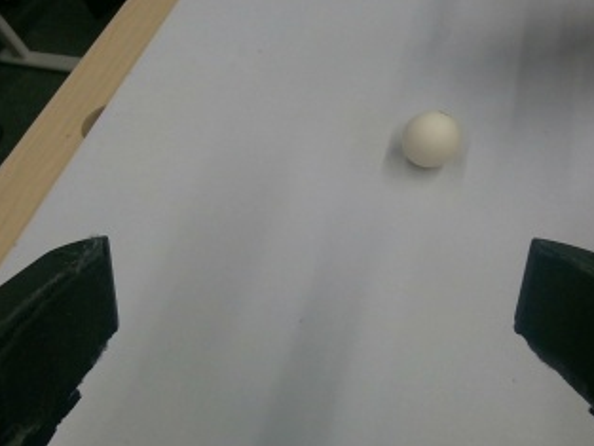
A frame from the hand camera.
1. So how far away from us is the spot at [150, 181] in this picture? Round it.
34 cm
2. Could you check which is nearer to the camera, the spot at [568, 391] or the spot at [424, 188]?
the spot at [568, 391]
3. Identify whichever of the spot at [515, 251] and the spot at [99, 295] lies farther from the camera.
the spot at [515, 251]
